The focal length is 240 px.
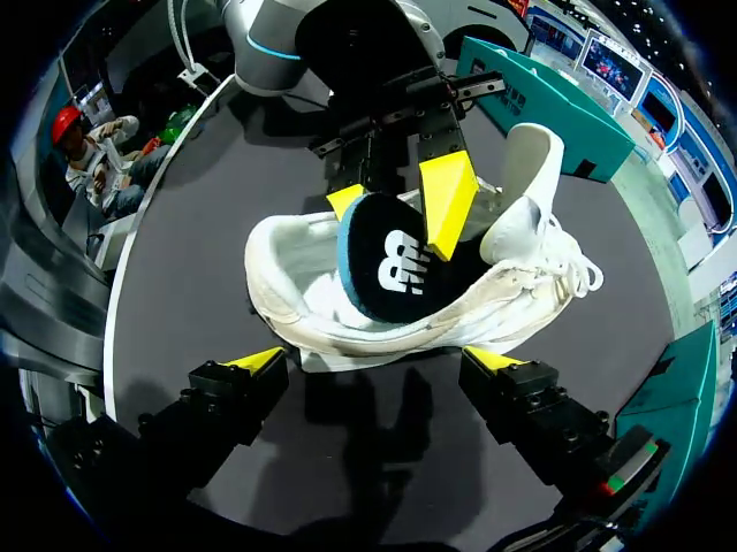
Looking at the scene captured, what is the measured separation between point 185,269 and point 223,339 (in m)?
0.10

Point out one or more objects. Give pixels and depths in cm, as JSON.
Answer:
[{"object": "insole", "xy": [397, 259], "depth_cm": 10.2}]

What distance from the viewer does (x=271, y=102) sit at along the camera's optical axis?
375 millimetres

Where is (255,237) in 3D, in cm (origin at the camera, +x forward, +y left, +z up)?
(9.5, 4.9, 1.2)

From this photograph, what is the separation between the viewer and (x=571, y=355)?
183 mm

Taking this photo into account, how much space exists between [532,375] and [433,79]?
14.1 centimetres

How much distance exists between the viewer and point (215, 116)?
36.6cm

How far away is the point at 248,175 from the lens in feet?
0.90

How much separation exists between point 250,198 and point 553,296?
1.059 ft

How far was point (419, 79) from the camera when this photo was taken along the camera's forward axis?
0.11 metres

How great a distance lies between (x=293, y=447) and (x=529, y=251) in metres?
0.21

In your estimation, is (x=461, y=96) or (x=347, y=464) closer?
(x=461, y=96)

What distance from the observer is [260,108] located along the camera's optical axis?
36.6 cm

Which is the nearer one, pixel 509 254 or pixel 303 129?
pixel 509 254

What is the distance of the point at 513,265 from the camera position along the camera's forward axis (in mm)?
97

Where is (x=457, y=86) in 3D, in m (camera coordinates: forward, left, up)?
(0.105, -0.049, 0.102)

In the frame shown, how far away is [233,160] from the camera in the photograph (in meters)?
0.29

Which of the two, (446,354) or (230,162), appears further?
(230,162)
